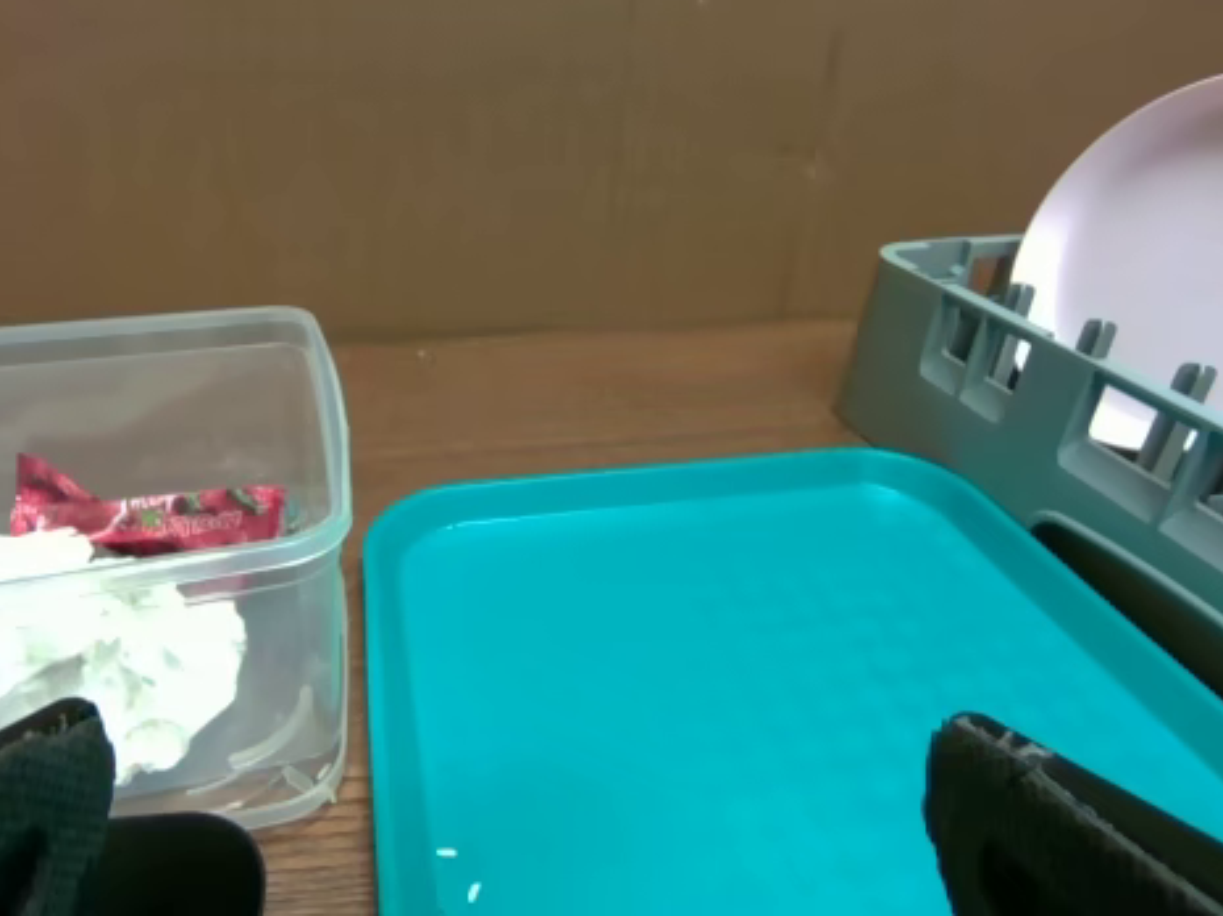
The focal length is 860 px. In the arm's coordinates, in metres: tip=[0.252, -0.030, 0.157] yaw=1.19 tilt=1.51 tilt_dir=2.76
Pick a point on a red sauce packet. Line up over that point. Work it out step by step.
Red sauce packet: at (143, 525)
Where the gripper would land: below the picture
Gap right in the picture: about -0.148 m
Gap up in the picture: about 0.214 m
Picture right, in the arm's axes = (cos(yaw), sin(yaw)) = (cos(1.19), sin(1.19)) = (0.372, 0.928)
Picture up, in the arm's axes = (-sin(yaw), cos(yaw)) = (-0.928, 0.372)
Move = gap right * picture right + gap up * picture up = -0.148 * (0.372, 0.928) + 0.214 * (-0.928, 0.372) = (-0.254, -0.058) m
Goal = tip + move = (0.252, -0.030) + (-0.254, -0.058) = (-0.002, -0.088) m
Distance to move = sqrt((-0.254)^2 + (-0.058)^2) = 0.261 m
Lined up already (within 0.02 m)? 0.261 >= 0.02, so no
